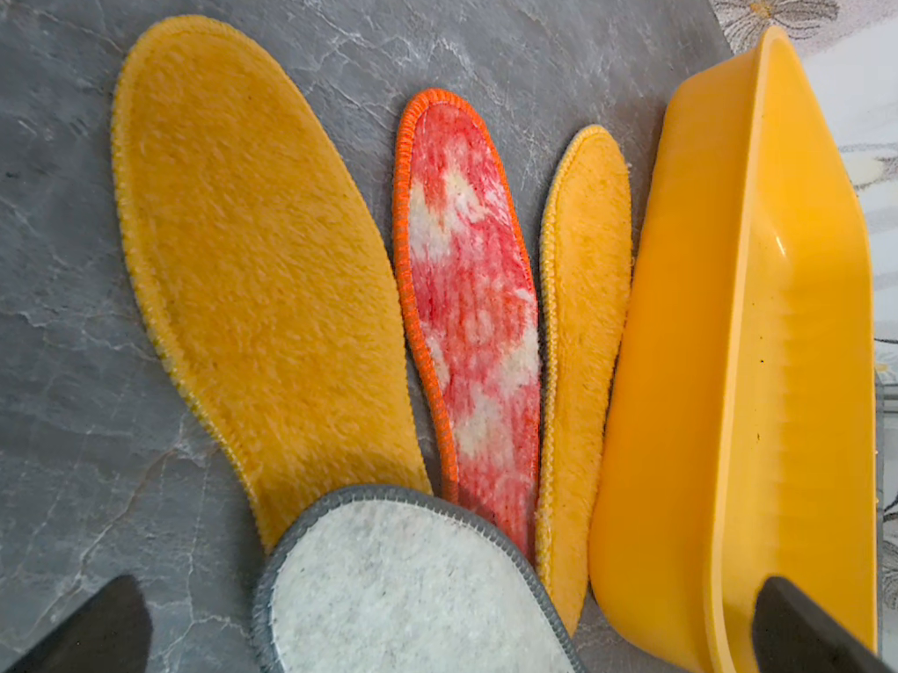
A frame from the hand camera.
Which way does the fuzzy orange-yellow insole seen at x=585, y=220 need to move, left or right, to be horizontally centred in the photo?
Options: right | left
left
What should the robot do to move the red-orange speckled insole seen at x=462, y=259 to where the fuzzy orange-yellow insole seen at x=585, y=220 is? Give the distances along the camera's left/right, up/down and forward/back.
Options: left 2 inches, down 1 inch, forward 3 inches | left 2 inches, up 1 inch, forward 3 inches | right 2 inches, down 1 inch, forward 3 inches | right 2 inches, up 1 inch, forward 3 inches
right 2 inches, up 1 inch, forward 3 inches
